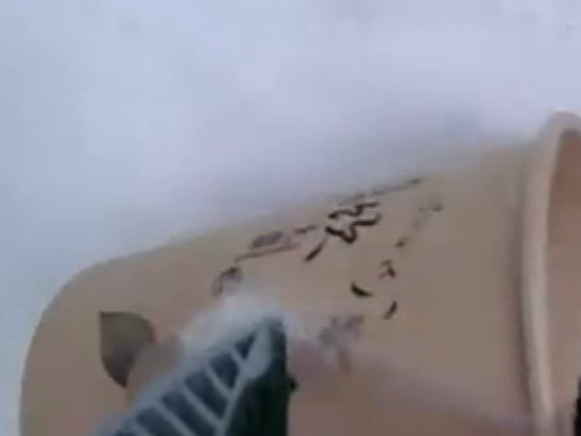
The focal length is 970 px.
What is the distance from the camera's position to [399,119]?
0.179m

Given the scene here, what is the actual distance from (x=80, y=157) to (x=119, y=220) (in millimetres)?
15

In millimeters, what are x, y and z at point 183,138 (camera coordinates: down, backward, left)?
(-16, -194, 21)

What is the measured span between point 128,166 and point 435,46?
0.221 ft

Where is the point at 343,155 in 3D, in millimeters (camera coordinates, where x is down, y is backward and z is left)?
(-12, -183, -10)

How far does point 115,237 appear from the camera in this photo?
0.202m

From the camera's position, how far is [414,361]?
4.91 inches

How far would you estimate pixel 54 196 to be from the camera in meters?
0.206

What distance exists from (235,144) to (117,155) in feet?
0.086

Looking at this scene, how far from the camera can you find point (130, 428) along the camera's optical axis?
109 mm

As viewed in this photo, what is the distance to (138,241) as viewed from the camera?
0.201 metres

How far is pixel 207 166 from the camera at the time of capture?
0.193 metres

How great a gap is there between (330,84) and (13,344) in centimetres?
9.0

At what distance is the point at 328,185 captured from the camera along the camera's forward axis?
0.185m

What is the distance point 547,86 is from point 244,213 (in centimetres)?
6.3

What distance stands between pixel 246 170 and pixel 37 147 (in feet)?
0.153

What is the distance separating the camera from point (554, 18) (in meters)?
0.167

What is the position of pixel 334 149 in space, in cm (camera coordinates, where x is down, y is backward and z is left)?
(-1.3, -18.4, -0.8)
